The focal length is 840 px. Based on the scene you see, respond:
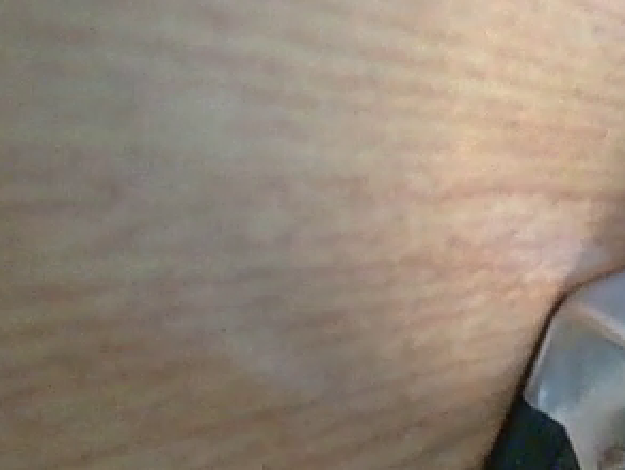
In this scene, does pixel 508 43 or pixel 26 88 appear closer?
pixel 26 88

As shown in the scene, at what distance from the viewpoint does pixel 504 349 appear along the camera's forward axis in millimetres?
95

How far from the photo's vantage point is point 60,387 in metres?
0.048

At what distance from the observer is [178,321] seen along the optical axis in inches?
2.04

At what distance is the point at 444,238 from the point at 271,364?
0.019m

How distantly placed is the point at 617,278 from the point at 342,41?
68 millimetres

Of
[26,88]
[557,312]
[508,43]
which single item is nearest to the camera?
[26,88]

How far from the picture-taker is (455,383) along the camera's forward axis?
89mm

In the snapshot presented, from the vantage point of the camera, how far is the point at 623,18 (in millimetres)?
75

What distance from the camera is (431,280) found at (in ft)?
0.240

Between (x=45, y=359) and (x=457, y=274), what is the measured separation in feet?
0.133

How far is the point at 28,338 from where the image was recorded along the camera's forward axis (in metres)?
0.044

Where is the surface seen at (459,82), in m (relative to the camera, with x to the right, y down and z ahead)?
(0.011, -0.011, 0.061)

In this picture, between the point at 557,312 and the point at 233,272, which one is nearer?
the point at 233,272

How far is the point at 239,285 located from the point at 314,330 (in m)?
0.011

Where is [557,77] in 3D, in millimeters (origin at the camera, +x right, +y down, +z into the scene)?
(21, -14, 71)

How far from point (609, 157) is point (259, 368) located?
4.8cm

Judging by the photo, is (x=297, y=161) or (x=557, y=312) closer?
(x=297, y=161)

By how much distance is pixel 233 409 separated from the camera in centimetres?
6.1

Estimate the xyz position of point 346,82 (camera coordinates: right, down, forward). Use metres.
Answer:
(0.002, -0.009, 0.052)

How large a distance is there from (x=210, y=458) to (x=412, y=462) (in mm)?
36

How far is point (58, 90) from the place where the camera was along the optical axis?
3.9 cm

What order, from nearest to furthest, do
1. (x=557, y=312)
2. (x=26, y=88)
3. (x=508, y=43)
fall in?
(x=26, y=88) → (x=508, y=43) → (x=557, y=312)
